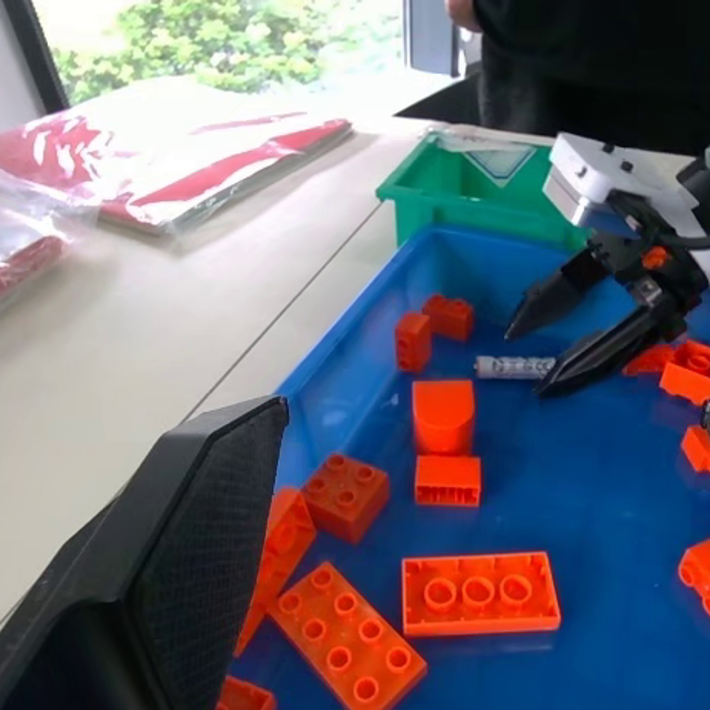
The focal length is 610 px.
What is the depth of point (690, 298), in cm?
28.2
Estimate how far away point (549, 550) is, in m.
0.263
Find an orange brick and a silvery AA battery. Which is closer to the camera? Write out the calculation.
Orange brick: pixel (368, 664), depth ≈ 21.5 cm
Silvery AA battery: pixel (491, 368), depth ≈ 33.6 cm
Comparison: 21.5 < 33.6
Closer to the camera: orange brick
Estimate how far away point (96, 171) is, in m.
0.548
